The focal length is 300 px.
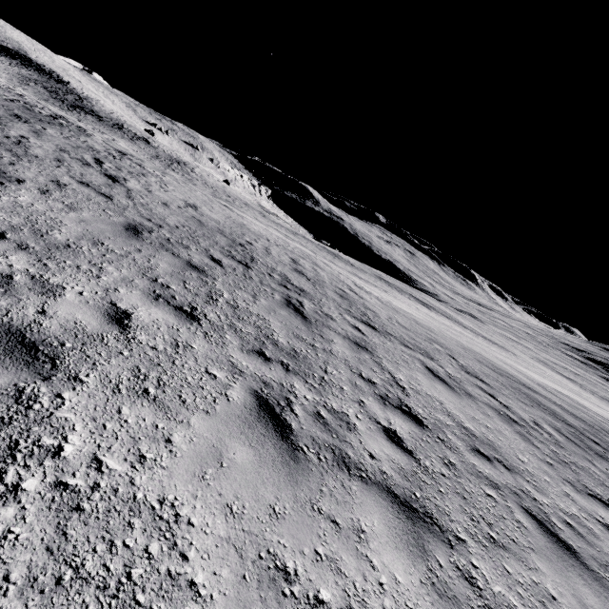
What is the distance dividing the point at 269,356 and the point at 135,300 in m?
2.15

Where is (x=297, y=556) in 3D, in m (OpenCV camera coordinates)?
(-0.05, 1.87, 2.26)

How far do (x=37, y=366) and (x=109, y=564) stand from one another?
1.81 metres

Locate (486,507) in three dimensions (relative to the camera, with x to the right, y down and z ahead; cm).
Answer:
(234, 261, 391)

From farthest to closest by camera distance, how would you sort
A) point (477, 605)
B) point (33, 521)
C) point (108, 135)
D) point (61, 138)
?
point (108, 135)
point (61, 138)
point (477, 605)
point (33, 521)

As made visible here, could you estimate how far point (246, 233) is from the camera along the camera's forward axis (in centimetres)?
1334

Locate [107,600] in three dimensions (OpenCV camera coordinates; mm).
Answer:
(-1035, 1554, 1597)

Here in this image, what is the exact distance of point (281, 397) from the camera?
399 centimetres

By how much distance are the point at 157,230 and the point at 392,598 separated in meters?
8.10

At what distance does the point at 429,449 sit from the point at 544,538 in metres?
1.60

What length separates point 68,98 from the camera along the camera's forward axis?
64938 mm

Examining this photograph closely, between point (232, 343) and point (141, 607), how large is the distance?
3221mm

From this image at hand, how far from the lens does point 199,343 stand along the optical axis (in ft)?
13.9

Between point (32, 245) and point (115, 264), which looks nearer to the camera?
point (32, 245)

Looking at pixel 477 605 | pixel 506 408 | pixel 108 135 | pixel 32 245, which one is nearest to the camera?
pixel 477 605

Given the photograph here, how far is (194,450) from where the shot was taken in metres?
2.66

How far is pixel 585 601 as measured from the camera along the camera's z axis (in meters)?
3.23

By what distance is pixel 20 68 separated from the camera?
64.6 m

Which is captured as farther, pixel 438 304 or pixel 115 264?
pixel 438 304

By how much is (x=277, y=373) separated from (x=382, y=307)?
9420 millimetres

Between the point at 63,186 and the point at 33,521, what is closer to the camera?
the point at 33,521

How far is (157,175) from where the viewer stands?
52.1 feet

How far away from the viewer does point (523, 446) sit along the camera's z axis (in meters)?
6.36
